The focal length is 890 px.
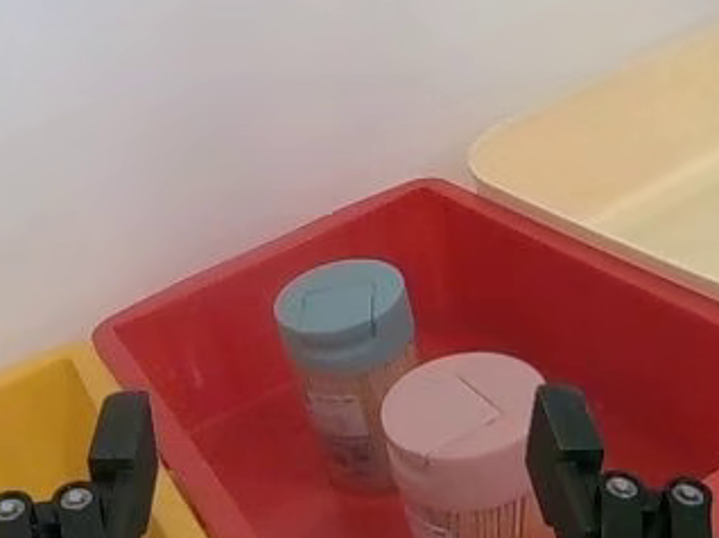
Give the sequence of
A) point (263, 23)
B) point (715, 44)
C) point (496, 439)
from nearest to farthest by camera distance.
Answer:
point (496, 439)
point (263, 23)
point (715, 44)

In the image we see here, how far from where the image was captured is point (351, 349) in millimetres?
317

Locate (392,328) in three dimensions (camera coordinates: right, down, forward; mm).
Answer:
(12, 22, 321)

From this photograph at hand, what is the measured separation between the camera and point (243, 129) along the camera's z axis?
1.436 feet

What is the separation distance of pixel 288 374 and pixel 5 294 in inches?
5.36

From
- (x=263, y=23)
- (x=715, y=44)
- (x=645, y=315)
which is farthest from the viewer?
(x=715, y=44)

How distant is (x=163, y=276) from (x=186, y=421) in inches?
2.96

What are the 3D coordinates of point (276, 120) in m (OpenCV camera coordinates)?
(-0.041, -0.073, 0.445)

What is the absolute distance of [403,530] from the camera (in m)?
0.339

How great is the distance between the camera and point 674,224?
0.506 metres

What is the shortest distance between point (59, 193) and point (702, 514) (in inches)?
12.96

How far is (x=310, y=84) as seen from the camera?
1.471 feet

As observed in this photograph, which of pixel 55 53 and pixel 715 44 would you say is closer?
pixel 55 53

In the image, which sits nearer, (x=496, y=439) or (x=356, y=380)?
(x=496, y=439)

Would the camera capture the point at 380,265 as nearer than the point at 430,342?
Yes

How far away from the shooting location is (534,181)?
18.89 inches

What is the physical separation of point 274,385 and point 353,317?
0.122 meters

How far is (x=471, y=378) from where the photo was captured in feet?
0.907

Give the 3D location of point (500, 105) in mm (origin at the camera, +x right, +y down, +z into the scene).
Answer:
(78, -91, 507)

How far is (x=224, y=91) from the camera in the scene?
16.84 inches

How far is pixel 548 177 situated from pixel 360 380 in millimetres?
209

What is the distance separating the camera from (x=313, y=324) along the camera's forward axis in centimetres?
32.2

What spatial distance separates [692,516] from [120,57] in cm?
33.0
